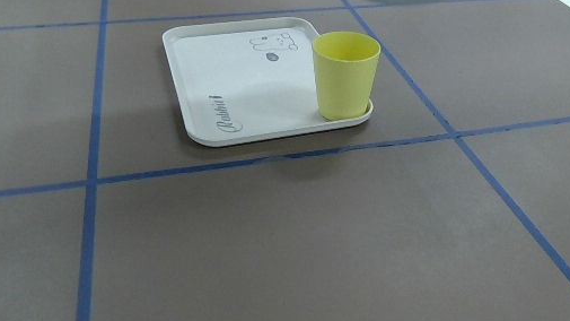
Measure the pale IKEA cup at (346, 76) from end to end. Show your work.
Physical span ≈ 10.0 cm
Edge pixels: (346, 32), (346, 118)
Span in the image = 118 − 32 = 86 px
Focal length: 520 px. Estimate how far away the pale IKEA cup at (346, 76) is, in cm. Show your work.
Distance from the camera = focal length × physical span / span in the image = 520 × 10.0 / 86 = 60.5 cm
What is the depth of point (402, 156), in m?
0.57
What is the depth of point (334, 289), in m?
0.43
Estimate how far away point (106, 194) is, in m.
0.50
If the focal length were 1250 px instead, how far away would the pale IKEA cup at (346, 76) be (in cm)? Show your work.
Distance from the camera = focal length × physical span / span in the image = 1250 × 10.0 / 86 = 145.3 cm
